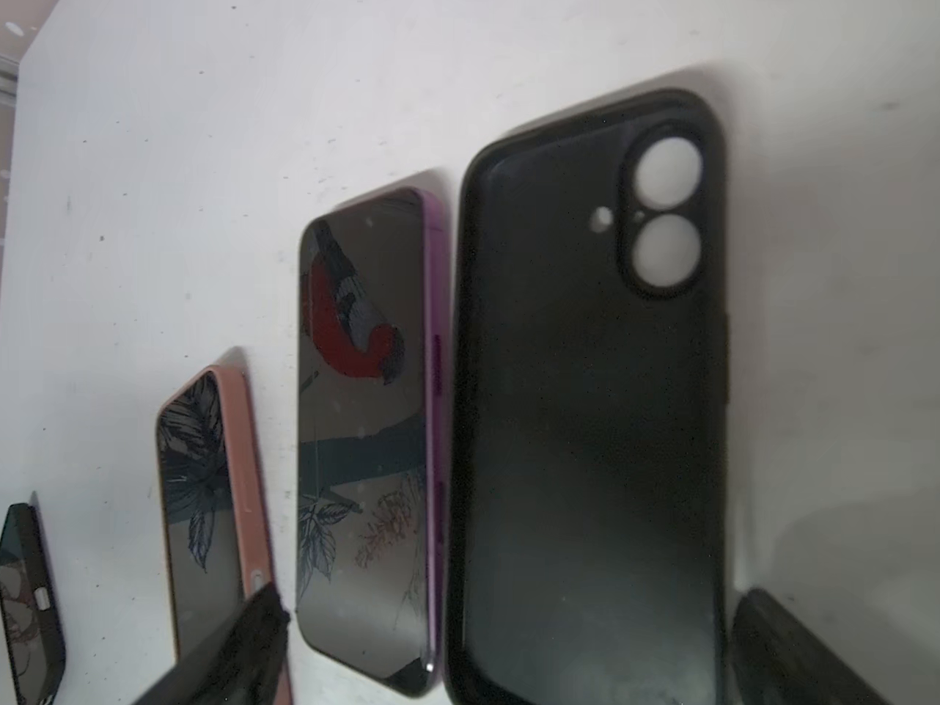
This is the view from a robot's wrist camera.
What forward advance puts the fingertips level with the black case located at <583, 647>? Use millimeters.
16 mm
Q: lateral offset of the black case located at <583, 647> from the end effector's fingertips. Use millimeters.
19 mm to the right
